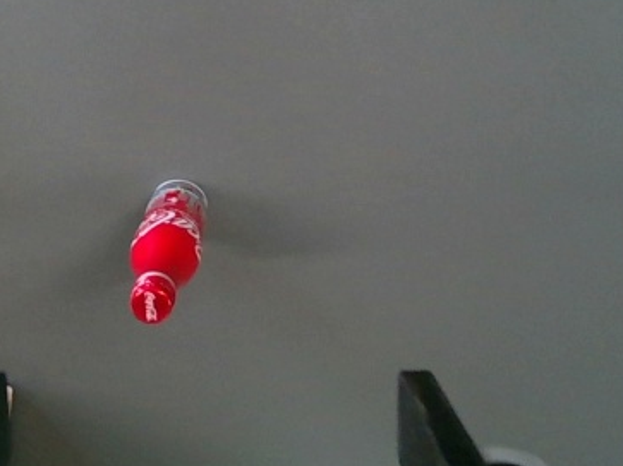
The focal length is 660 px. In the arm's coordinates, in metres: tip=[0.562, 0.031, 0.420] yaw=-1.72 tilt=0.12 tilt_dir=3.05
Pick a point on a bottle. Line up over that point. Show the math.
Bottle: at (167, 245)
Going straight down, the gripper lands at: (224, 96)
Error right in the image ≈ -0.041 m
Error up in the image ≈ -0.087 m
Image right, in the arm's axes = (cos(yaw), sin(yaw)) = (cos(-1.72), sin(-1.72)) = (-0.149, -0.989)
Image up, in the arm's axes = (-sin(yaw), cos(yaw)) = (0.989, -0.149)
Move = error right × image right + error up × image up = -0.041 × (-0.149, -0.989) + (-0.087) × (0.989, -0.149) = (-0.080, 0.054) m
Goal = tip + move = (0.562, 0.031) + (-0.080, 0.054) = (0.482, 0.085) m
Distance to move = √((-0.080)² + 0.054²) = 0.097 m
Already lined up (within 0.02 m)? 0.097 ≥ 0.02, so no
